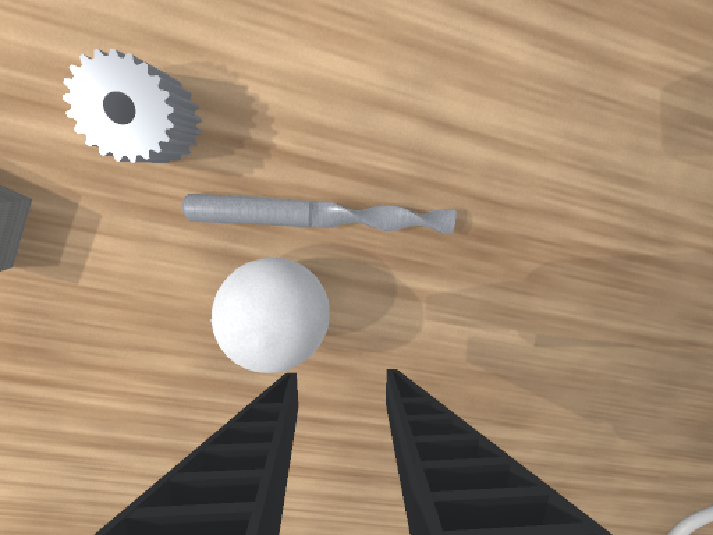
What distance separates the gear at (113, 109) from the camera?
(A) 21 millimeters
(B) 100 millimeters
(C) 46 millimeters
B
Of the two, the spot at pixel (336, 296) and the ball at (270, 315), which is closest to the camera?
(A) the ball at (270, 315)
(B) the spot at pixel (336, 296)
A
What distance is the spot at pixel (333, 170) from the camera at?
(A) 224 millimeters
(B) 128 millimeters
B
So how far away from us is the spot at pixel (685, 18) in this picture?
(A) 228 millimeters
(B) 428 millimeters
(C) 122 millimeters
C
